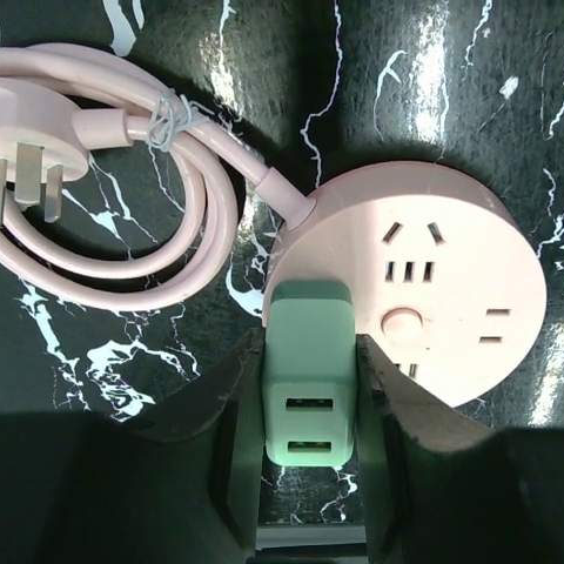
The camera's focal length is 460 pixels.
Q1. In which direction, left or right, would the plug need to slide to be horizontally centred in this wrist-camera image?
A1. Right

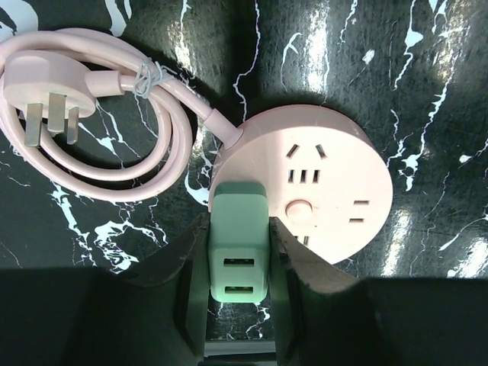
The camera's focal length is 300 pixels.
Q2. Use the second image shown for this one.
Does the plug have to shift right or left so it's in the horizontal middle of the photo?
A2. Right

